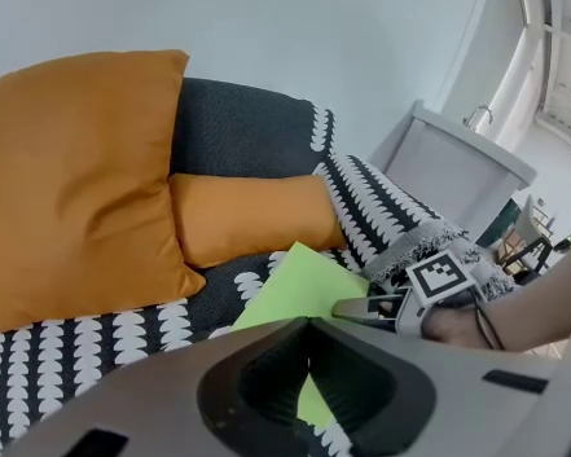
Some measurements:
- distance from camera to the point at (338,88) (cm): 46.3
- point-to-point distance the point at (439,167)–the point at (330,346) (cm): 79.9
- viewer distance to the point at (439,167) (cm): 58.7
